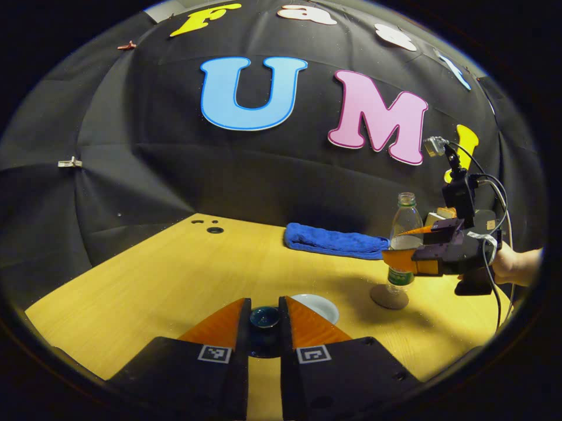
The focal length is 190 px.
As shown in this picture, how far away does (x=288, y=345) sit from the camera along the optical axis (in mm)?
73

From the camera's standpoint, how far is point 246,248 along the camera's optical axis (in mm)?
502

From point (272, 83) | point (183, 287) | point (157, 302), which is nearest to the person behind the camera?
point (157, 302)

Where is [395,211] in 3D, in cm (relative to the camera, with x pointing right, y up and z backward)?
(42.9, -0.1, -60.7)

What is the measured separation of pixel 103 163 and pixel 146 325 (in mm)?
658

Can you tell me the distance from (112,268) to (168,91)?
0.653 metres

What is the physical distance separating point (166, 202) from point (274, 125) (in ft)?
1.717

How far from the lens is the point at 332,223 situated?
0.659 m

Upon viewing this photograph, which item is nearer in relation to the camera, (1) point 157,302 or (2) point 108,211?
(1) point 157,302

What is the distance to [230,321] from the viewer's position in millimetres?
97

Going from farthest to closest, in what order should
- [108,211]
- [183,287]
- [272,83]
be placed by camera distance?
1. [108,211]
2. [272,83]
3. [183,287]

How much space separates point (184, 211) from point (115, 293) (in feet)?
1.722

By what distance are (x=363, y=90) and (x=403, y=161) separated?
0.288 meters

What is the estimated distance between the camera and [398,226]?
0.824 ft

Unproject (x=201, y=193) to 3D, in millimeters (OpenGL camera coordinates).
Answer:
(-292, 72, -647)

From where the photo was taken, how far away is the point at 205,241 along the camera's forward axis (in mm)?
504

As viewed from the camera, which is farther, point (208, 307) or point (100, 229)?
point (100, 229)

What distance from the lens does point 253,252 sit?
0.485 metres

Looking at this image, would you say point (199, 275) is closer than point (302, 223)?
Yes

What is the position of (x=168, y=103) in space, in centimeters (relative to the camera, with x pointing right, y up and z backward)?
(-37.7, 43.6, -46.5)

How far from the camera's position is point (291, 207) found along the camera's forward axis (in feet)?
2.122

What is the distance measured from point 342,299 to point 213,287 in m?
0.253

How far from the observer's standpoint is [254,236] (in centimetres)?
59.6
